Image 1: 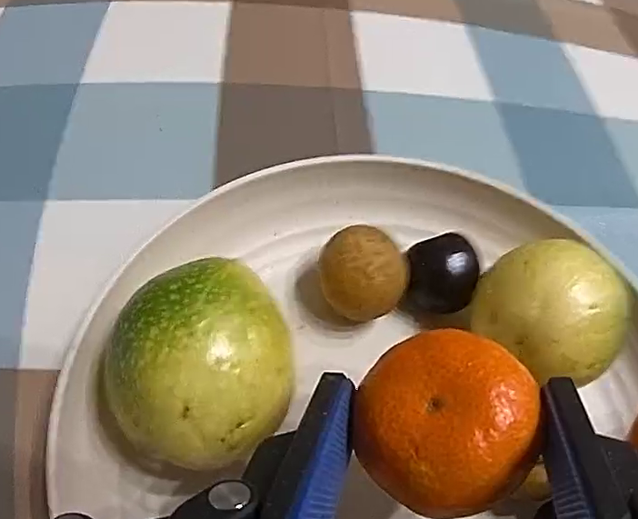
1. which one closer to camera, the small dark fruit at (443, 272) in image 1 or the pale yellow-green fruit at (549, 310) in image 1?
the pale yellow-green fruit
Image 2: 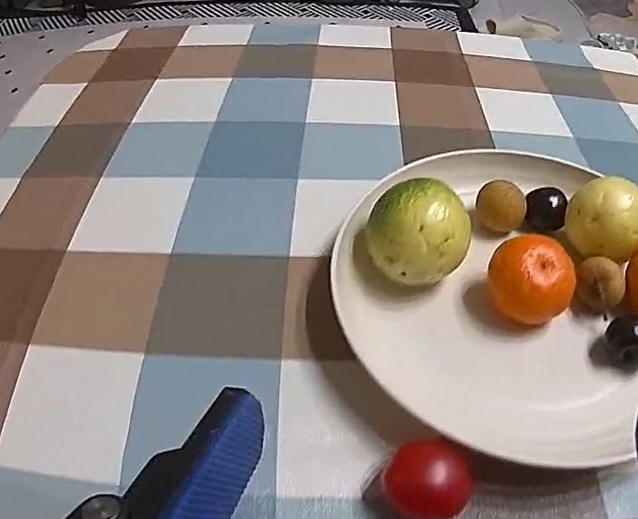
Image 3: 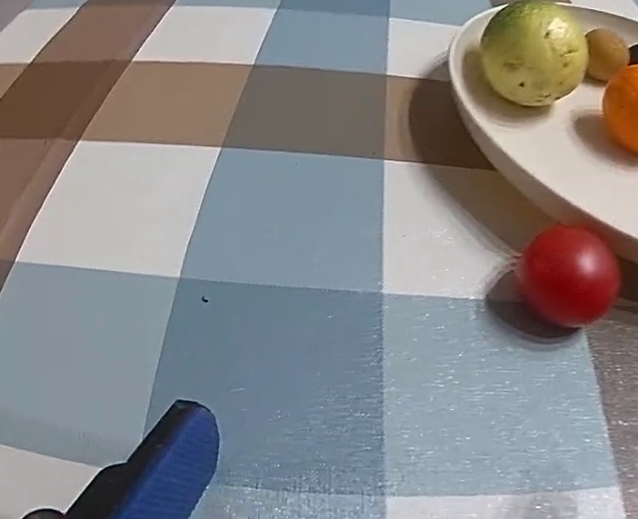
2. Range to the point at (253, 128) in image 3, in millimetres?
approximately 227 mm
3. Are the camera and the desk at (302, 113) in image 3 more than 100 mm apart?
yes
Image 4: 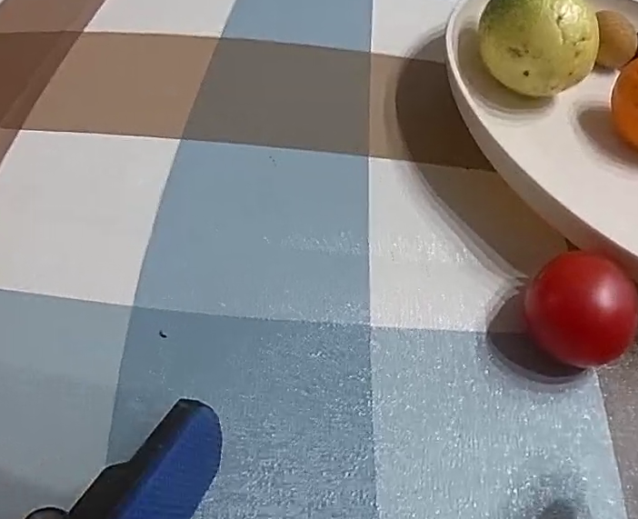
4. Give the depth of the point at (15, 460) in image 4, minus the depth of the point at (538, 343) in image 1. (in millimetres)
-22 mm
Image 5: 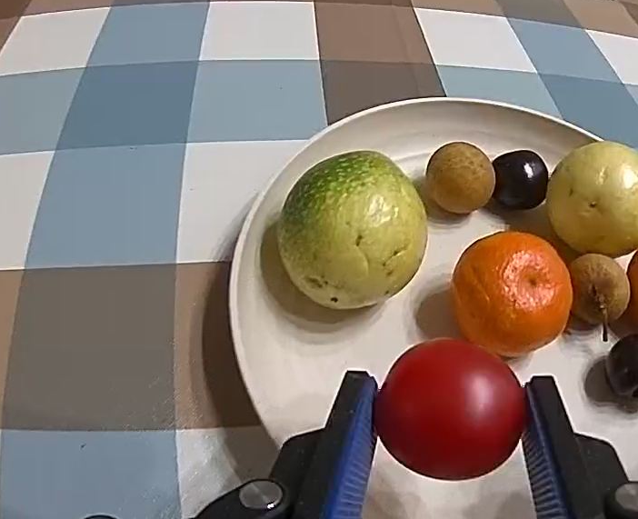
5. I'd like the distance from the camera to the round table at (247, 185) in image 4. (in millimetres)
approximately 175 mm
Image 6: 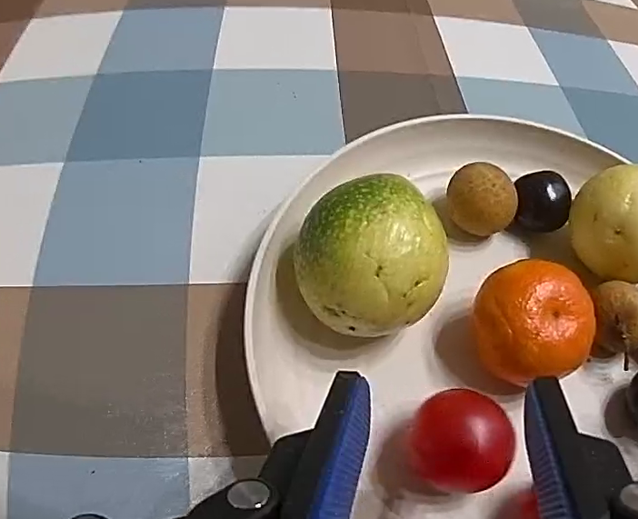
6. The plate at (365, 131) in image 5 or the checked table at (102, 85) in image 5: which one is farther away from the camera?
the checked table
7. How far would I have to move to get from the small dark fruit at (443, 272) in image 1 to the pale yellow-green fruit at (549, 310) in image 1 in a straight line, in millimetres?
approximately 39 mm
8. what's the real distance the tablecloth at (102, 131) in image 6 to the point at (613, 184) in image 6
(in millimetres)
approximately 223 mm
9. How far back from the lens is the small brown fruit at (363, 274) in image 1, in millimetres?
approximately 164 mm
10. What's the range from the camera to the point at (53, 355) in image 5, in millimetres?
approximately 183 mm
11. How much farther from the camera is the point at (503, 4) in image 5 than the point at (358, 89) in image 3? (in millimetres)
105 mm
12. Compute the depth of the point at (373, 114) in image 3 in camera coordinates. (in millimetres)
approximately 235 mm
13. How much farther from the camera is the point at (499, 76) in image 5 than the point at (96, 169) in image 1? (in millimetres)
94 mm
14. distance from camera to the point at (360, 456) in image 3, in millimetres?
approximately 140 mm
